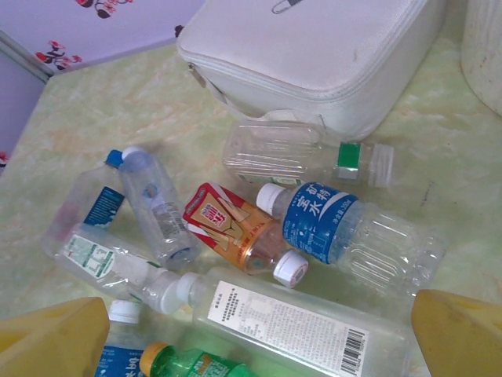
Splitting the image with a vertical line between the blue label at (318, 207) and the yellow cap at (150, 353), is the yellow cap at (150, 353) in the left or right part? Left
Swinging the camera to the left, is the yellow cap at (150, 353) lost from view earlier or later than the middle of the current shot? Later
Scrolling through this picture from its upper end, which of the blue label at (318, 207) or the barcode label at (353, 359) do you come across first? The blue label
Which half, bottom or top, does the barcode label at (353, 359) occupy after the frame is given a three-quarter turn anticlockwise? Bottom
